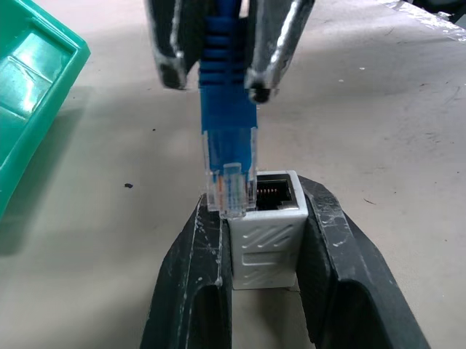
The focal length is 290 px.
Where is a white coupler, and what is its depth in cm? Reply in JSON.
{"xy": [267, 229], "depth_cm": 7.2}
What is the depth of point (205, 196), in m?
0.080
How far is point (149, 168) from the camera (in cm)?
13.3
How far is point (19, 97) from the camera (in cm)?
12.6
